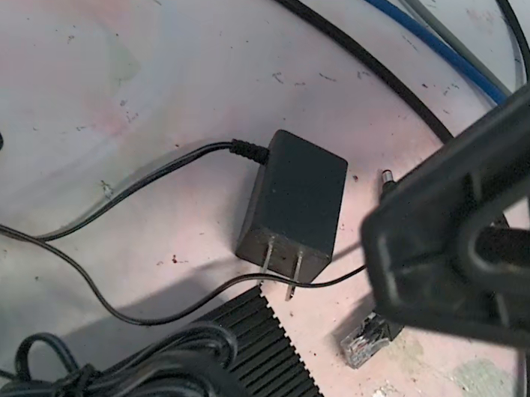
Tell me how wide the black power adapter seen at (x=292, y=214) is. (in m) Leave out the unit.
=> 0.036
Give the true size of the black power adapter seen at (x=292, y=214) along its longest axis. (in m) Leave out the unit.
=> 0.054
